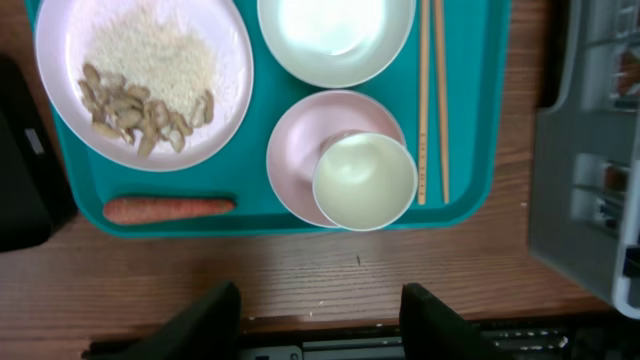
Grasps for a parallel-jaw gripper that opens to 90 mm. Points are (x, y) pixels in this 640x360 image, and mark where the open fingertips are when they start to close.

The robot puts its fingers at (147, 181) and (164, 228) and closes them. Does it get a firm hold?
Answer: Yes

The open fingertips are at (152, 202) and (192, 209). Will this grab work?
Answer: No

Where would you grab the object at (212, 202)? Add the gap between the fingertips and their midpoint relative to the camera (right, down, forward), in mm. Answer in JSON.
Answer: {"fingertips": [[169, 186], [175, 223]], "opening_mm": 40, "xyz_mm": [-151, 25, 329]}

